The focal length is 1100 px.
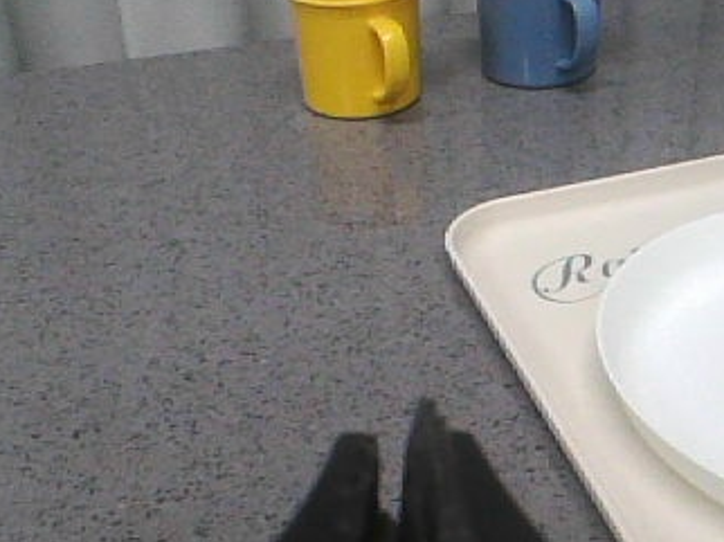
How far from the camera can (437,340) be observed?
41.4cm

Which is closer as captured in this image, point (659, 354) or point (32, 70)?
point (659, 354)

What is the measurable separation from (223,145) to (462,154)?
0.129 metres

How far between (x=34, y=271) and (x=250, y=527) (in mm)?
200

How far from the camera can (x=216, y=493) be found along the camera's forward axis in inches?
13.86

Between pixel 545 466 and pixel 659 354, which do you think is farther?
pixel 659 354

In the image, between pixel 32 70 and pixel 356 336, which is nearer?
pixel 356 336

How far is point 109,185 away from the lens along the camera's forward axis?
558 mm

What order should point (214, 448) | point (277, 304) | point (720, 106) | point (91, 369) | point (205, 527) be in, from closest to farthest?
point (205, 527) < point (214, 448) < point (91, 369) < point (277, 304) < point (720, 106)

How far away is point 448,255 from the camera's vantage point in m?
0.469

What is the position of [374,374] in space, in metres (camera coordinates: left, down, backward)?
(-0.005, 0.037, -0.400)

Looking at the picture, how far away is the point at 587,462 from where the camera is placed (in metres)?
0.335

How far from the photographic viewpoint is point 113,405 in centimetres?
39.8

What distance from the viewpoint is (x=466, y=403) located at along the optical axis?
38.0 cm

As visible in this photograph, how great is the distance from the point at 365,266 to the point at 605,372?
144 millimetres

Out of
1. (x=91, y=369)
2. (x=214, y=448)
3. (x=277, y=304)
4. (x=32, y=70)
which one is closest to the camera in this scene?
(x=214, y=448)

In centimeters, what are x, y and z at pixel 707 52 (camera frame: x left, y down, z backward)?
(-20.5, -13.0, -64.7)

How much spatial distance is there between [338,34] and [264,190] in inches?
3.95

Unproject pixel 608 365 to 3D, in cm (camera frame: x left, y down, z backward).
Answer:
(-8.0, 3.1, -35.7)

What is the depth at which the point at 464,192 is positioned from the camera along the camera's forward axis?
0.518m

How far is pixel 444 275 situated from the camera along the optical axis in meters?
0.455

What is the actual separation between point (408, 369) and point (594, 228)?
0.408 ft

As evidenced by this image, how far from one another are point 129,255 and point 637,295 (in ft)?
0.737
